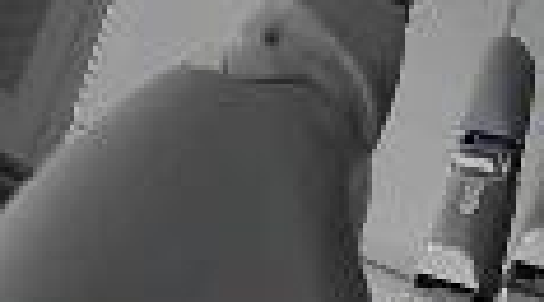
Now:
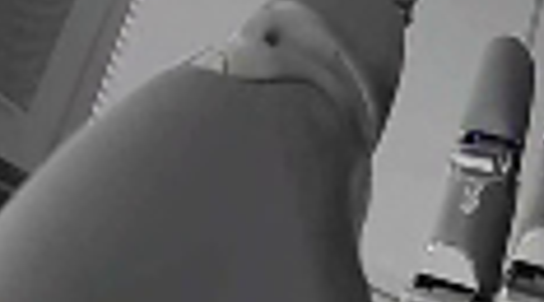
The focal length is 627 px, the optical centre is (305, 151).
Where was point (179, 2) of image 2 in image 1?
out of view
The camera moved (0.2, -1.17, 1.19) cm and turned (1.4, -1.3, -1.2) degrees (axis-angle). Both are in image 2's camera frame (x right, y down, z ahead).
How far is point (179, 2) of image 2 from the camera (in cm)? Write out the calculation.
Match in image 1: out of view, so can't triangulate
Depth ≈ 134.3 cm
